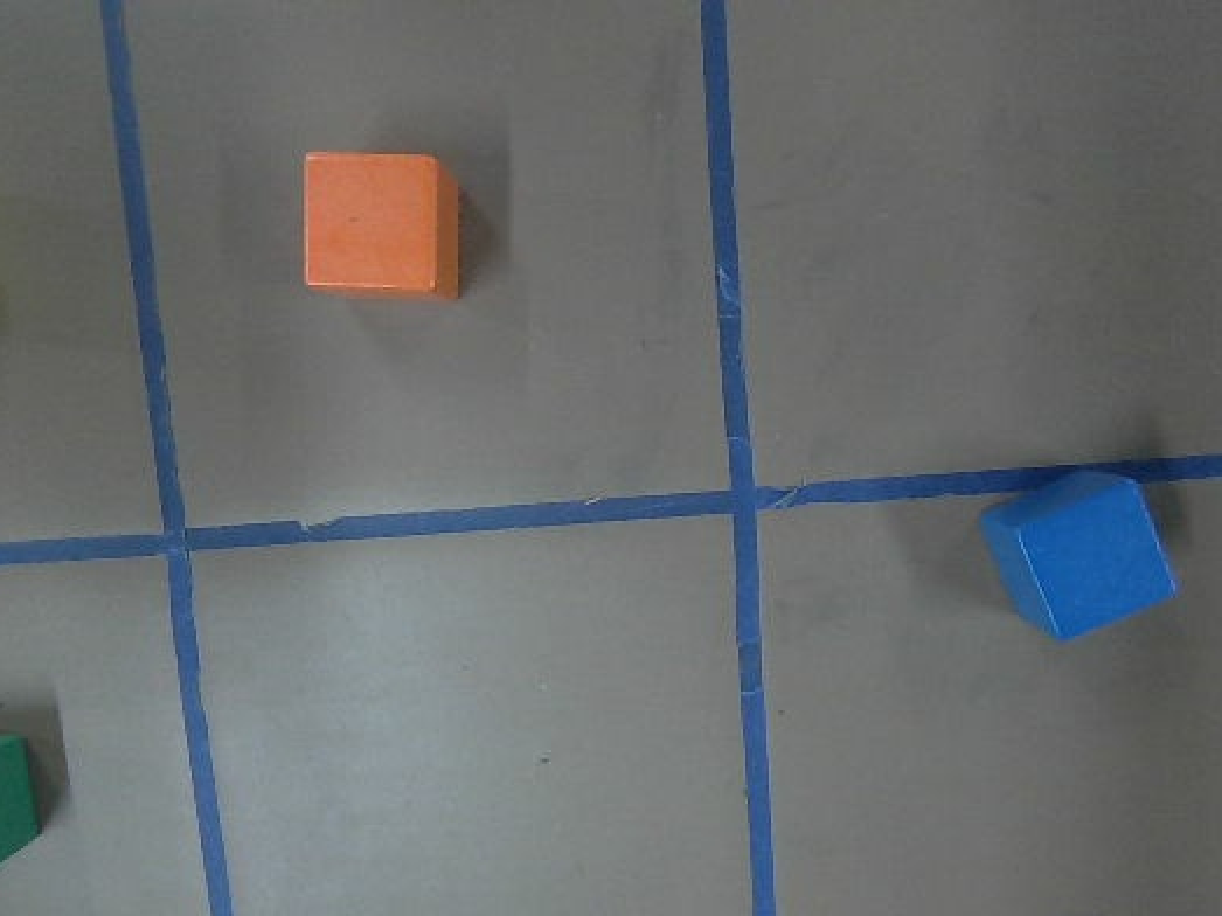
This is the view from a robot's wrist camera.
The blue block — how wide is it in reality, in centimetres? Reply in plain English. 6.2 centimeters or so.
What depth would a depth sensor at the camera report for the blue block, in centimetres? Reply in plain English. Close to 41.1 centimeters.
